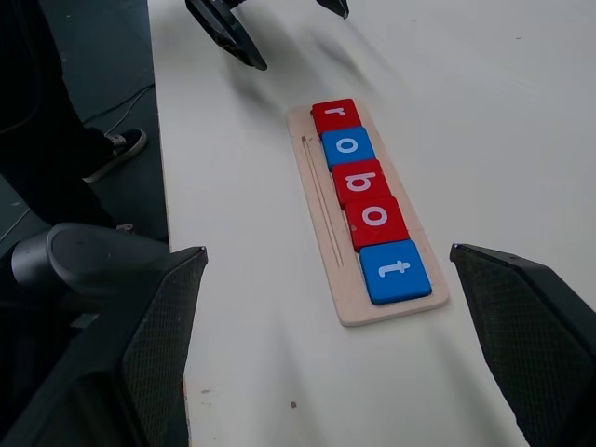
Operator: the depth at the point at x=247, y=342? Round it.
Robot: approximately 7 inches
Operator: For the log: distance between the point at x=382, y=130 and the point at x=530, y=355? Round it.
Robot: approximately 8 inches
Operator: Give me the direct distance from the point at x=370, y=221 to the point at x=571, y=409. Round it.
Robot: approximately 6 inches
